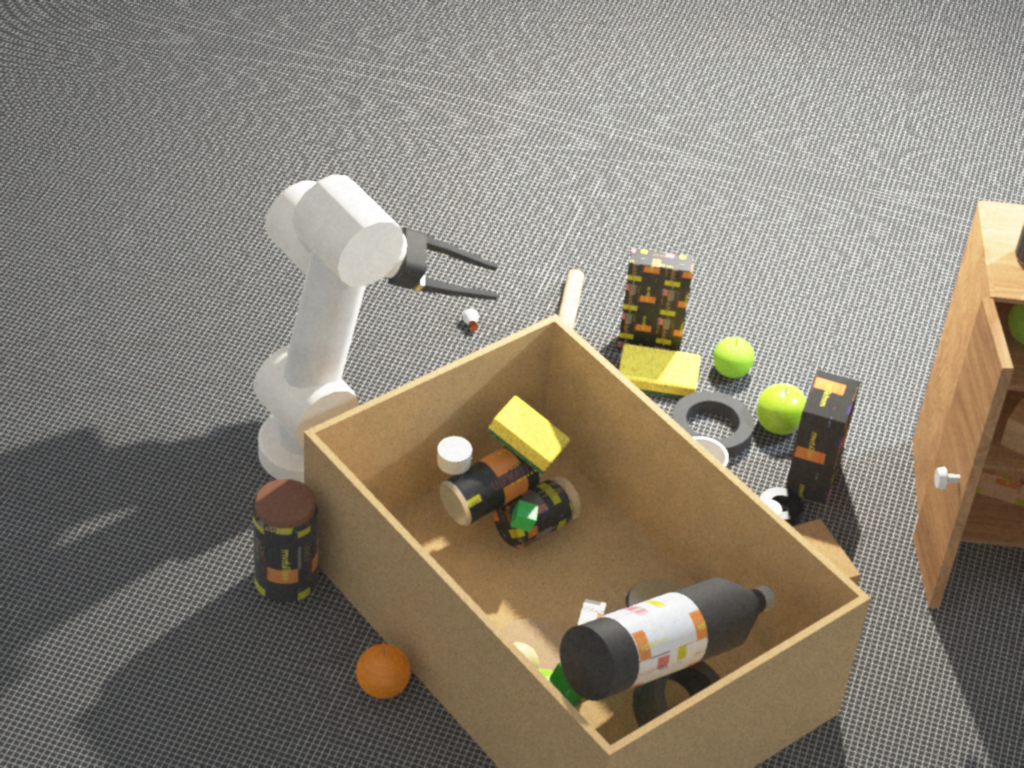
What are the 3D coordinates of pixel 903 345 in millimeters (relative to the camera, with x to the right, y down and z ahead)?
(583, -57, 3169)

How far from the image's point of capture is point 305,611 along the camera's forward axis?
271.9 centimetres

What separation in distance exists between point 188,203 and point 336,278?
681mm

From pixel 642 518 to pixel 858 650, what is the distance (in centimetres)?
33.4

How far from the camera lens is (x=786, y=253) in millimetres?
3308

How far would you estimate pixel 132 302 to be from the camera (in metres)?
3.125

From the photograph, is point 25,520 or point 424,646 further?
point 25,520

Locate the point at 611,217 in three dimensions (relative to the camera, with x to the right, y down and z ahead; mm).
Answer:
(156, -262, 3344)

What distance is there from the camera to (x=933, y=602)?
278.2 centimetres

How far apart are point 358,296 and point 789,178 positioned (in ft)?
3.249

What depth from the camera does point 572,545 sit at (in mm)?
2828

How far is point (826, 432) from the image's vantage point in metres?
2.831

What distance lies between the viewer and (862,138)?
3.541 metres

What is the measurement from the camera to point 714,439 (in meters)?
2.962

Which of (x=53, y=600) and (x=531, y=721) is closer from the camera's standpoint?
(x=531, y=721)

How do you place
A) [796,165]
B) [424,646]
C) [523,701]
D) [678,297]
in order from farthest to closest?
[796,165] > [678,297] > [424,646] > [523,701]

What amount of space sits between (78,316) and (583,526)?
2.685 feet
